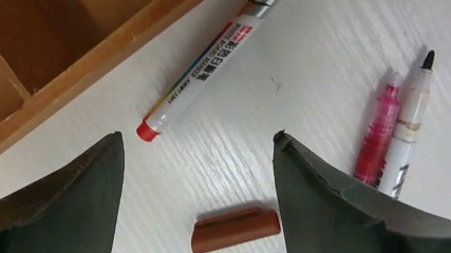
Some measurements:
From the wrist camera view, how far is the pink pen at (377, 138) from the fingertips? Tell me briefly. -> Right now, the pink pen at (377, 138) is 75 mm from the gripper tips.
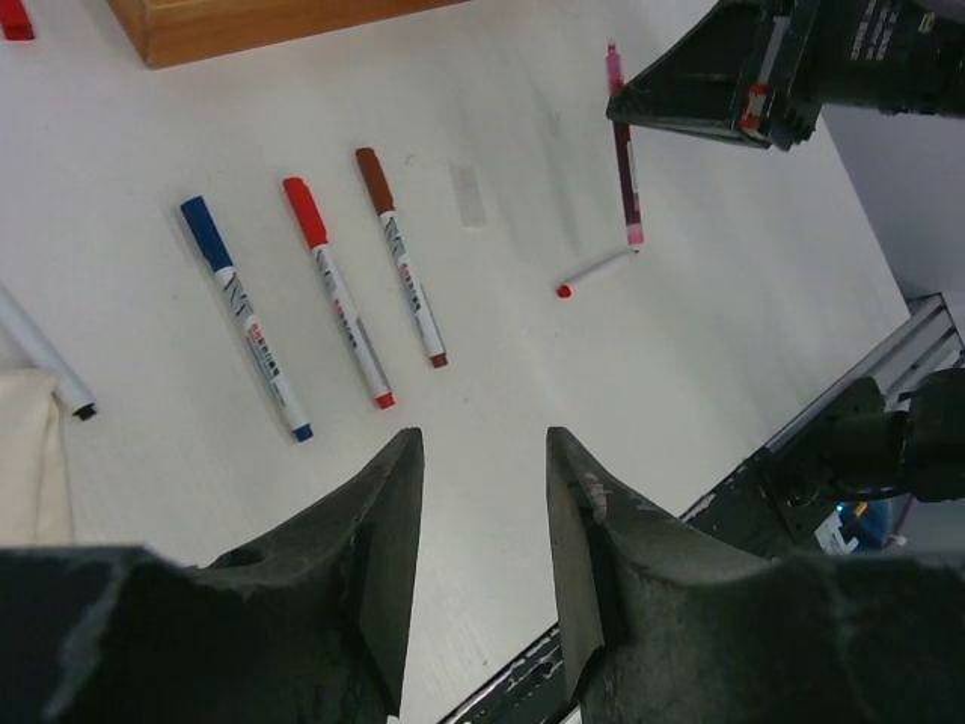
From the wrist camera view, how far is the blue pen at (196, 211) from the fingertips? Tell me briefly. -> Right now, the blue pen at (196, 211) is 234 mm from the gripper tips.
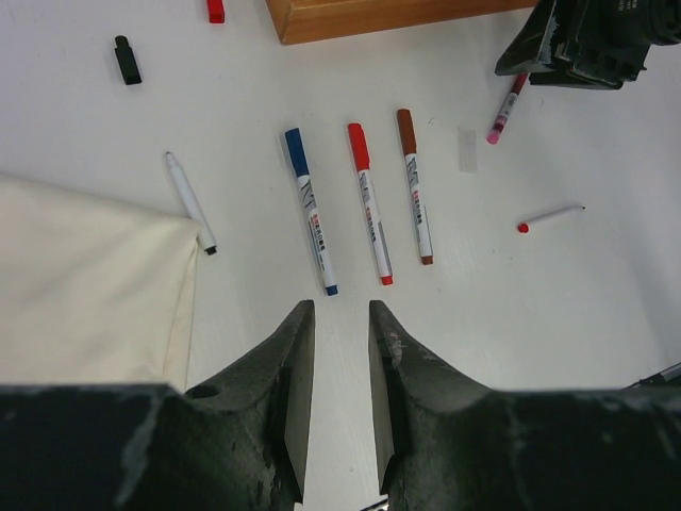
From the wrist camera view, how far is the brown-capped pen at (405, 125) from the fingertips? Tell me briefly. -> Right now, the brown-capped pen at (405, 125) is 264 mm from the gripper tips.
